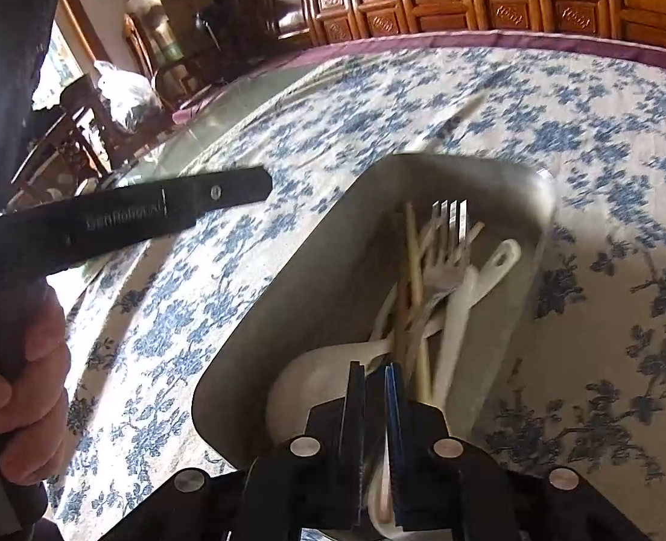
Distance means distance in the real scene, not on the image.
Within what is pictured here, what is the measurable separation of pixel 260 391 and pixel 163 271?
0.222 m

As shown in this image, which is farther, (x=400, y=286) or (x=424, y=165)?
(x=424, y=165)

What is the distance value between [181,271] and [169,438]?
173mm

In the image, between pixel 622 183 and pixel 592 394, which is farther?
pixel 622 183

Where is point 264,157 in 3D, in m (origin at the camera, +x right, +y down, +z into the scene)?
(-0.088, -0.142, 0.448)

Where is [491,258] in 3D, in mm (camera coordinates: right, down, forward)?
(95, -8, 209)

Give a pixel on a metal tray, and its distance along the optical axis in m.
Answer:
(278, 311), 0.200 m

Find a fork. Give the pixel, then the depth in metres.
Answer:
(450, 227), 0.226 metres

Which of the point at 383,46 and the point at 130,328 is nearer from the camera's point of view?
the point at 130,328

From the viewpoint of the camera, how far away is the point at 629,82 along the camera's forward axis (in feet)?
1.023

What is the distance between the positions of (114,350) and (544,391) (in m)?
0.347

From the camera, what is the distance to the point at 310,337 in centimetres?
22.3

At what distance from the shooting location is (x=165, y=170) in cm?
59.5

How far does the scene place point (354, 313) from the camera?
23.1 cm

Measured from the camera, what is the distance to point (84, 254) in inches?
3.46

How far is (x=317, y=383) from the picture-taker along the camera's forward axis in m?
0.169

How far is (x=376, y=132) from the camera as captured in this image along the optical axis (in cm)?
38.8

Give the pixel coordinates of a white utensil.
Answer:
(382, 498)

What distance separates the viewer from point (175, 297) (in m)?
0.320
